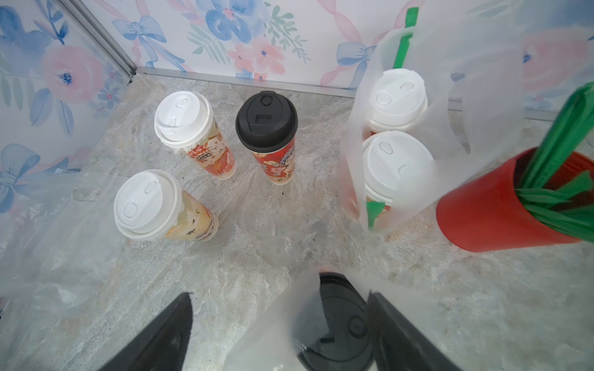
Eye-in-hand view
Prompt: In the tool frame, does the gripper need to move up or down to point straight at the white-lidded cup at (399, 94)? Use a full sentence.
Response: To aim directly at the white-lidded cup at (399, 94), the end effector must shift, in its own frame, up.

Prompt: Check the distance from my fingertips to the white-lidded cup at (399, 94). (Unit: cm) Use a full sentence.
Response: The gap from the gripper tips to the white-lidded cup at (399, 94) is around 27.7 centimetres.

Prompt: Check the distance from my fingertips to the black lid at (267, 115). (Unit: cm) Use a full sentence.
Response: The gap from the gripper tips to the black lid at (267, 115) is around 23.5 centimetres.

